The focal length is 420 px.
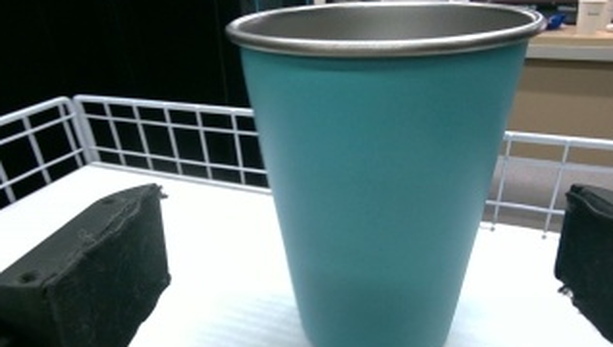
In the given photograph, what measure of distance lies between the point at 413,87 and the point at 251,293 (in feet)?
0.417

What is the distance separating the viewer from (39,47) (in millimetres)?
1161

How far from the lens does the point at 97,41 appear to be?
1.315 meters

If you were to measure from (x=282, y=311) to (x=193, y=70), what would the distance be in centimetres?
124.0

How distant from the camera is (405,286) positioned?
0.119m

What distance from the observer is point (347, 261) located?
0.385 ft

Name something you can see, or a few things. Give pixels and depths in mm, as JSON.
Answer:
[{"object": "teal metal cup", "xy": [380, 195], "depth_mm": 103}]

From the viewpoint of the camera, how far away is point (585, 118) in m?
1.286

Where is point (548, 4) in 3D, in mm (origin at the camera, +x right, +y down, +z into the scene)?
(923, -644, 1547)

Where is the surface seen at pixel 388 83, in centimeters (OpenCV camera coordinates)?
(1.7, -1.9, 8.7)

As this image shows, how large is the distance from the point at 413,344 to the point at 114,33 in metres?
1.372

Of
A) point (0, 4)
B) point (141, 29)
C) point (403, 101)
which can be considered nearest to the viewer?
point (403, 101)

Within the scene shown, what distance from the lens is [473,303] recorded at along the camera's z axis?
0.168 m

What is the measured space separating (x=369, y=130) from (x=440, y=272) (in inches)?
2.13

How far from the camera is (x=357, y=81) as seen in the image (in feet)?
0.289

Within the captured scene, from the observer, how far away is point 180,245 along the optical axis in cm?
21.9

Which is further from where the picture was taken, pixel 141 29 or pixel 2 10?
pixel 141 29

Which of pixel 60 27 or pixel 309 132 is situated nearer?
pixel 309 132
